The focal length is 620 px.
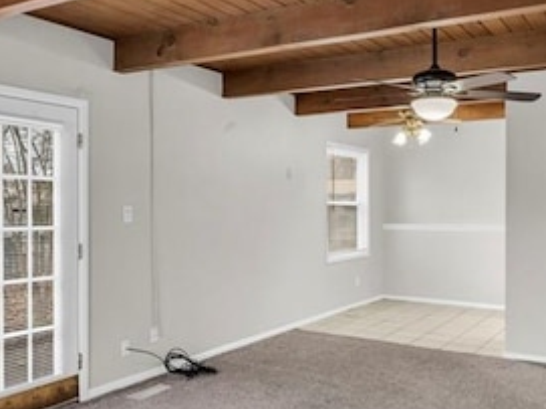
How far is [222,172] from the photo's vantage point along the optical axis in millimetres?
5649

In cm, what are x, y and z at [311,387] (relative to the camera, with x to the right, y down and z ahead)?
(29, 136, 454)

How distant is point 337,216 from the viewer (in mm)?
8107

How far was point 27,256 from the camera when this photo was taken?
4.00 m

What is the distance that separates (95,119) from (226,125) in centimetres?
151

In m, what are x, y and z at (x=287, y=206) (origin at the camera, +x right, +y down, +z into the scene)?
(0.16, 0.03, 6.50)

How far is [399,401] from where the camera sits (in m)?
4.20

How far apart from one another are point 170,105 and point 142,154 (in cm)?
52

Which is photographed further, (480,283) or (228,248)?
(480,283)

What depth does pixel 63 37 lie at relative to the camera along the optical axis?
4233 mm

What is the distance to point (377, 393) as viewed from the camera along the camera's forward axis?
14.4ft

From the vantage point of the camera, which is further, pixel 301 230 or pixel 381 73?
pixel 301 230

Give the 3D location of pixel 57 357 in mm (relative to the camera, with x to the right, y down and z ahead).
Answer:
(-1431, 1026, 4180)

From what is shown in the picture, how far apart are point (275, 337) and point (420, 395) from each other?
2.12m

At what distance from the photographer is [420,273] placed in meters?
8.39

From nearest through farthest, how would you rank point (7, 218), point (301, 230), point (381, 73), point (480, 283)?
point (7, 218)
point (381, 73)
point (301, 230)
point (480, 283)

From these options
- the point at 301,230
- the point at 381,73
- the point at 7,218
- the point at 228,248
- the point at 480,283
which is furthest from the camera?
the point at 480,283

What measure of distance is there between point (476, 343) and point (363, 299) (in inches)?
90.5

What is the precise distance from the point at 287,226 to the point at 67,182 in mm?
2769

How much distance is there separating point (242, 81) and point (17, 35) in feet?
6.80

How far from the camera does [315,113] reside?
6561mm

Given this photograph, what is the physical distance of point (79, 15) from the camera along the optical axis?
13.2 feet
